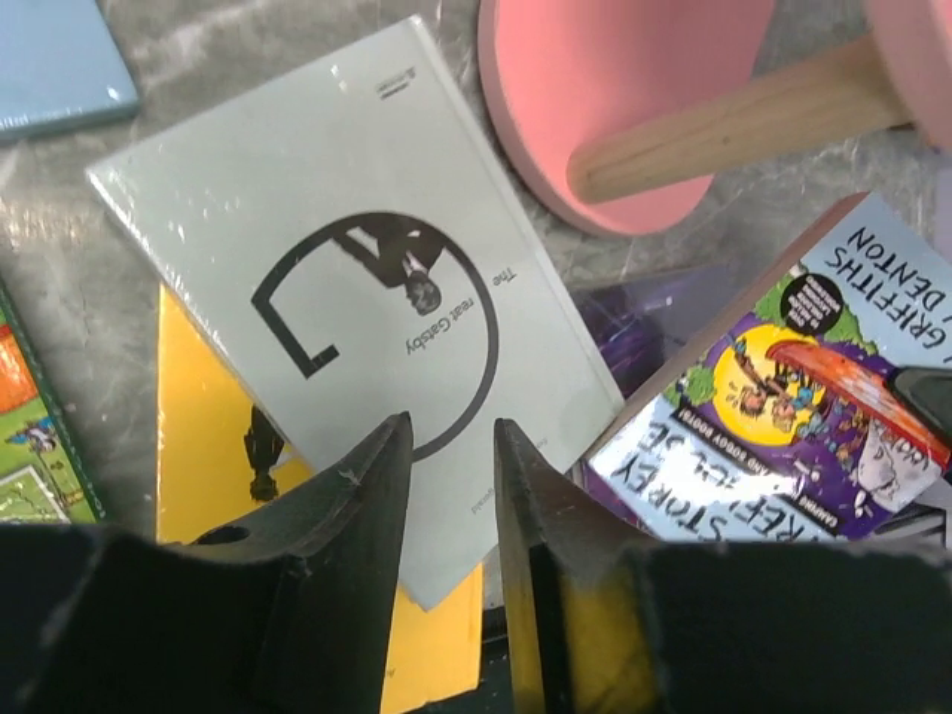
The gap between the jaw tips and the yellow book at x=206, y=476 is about 130mm.
